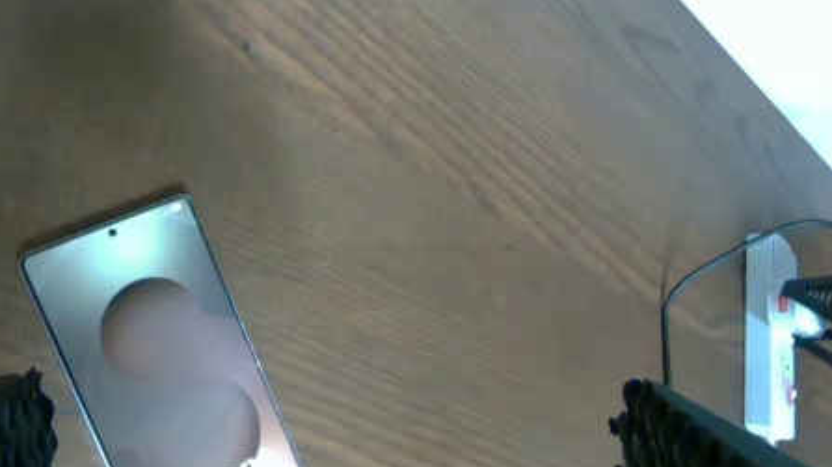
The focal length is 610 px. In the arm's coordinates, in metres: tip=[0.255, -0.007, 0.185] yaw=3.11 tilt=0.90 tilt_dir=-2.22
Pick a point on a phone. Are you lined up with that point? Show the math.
Phone: pixel (125, 283)
Going straight down, the gripper lands at: (67, 367)
Offset right in the image ≈ 0.019 m
Offset up in the image ≈ 0.035 m
Image right, in the arm's axes = (cos(yaw), sin(yaw)) = (cos(3.11), sin(3.11)) = (-1.000, 0.032)
Image up, in the arm's axes = (-sin(yaw), cos(yaw)) = (-0.032, -1.000)
Move = offset right × image right + offset up × image up = 0.019 × (-1.000, 0.032) + 0.035 × (-0.032, -1.000) = (-0.020, -0.034) m
Goal = tip + move = (0.255, -0.007) + (-0.020, -0.034) = (0.235, -0.041) m
Distance to move = √((-0.020)² + (-0.034)²) = 0.039 m
Lined up (within 0.02 m)? 0.039 ≥ 0.02, so no
